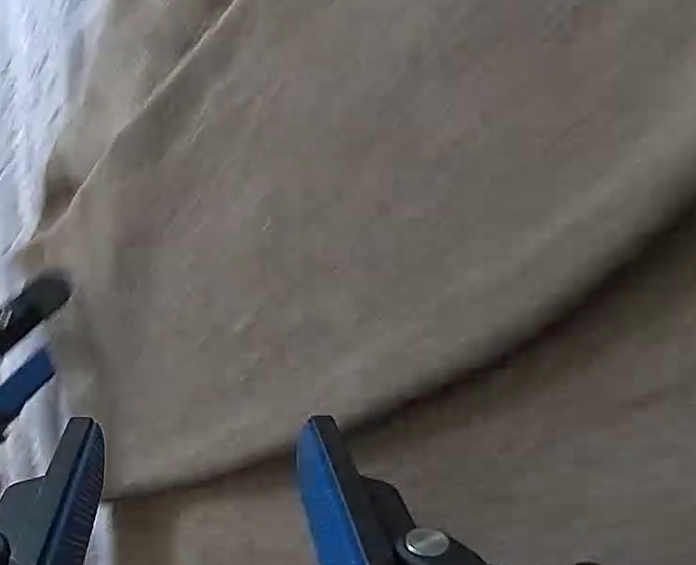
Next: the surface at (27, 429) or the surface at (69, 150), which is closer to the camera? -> The surface at (69, 150).
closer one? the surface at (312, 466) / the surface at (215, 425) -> The surface at (312, 466).
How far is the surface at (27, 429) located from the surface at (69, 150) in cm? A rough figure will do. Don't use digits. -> Nineteen centimetres.
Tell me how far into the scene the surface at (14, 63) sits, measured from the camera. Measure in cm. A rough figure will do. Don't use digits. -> Thirty centimetres.
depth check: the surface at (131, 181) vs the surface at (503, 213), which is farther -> The surface at (131, 181).
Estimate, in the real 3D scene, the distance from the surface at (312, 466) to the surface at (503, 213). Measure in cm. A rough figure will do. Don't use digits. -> Six centimetres.
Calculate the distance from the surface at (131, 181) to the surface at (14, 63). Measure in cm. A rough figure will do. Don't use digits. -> Twenty centimetres.
